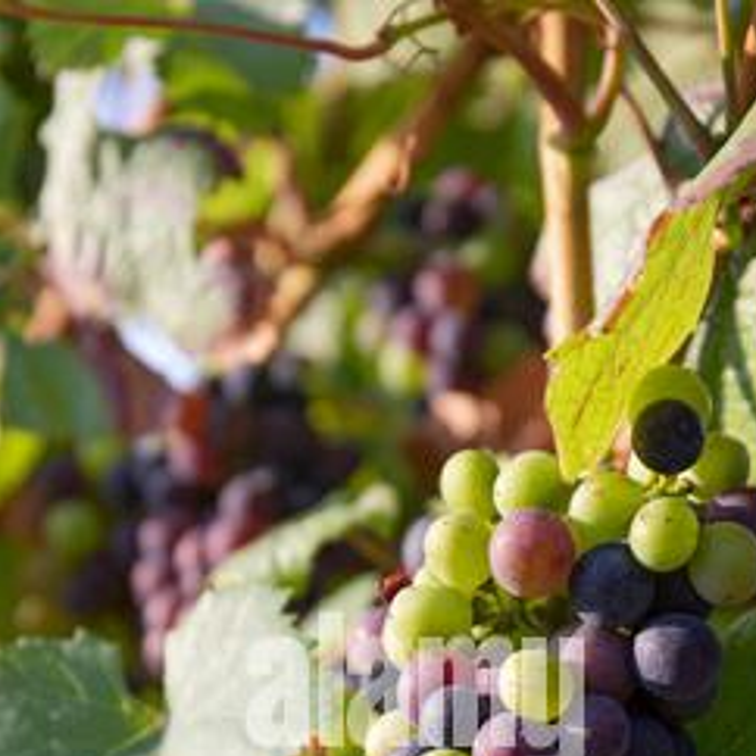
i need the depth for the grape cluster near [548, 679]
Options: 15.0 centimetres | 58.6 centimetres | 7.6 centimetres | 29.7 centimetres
58.6 centimetres

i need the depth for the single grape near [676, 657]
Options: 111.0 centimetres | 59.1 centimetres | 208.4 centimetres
59.1 centimetres

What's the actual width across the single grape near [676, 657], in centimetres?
1.5 centimetres

